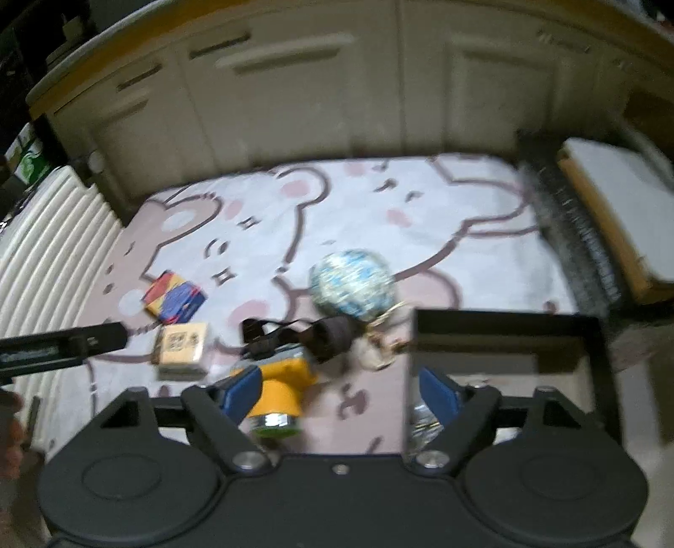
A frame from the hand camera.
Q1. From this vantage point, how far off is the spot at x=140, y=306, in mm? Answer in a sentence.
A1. In camera coordinates, the spot at x=140, y=306 has a depth of 379 mm.

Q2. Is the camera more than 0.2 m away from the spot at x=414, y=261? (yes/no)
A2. Yes.

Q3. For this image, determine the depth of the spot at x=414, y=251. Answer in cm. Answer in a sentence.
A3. Seen from the camera, the spot at x=414, y=251 lies at a depth of 36.1 cm.

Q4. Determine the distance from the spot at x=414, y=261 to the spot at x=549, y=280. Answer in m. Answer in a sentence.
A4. The spot at x=414, y=261 and the spot at x=549, y=280 sit about 0.167 m from each other.

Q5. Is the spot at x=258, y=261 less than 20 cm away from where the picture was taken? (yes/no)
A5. No.

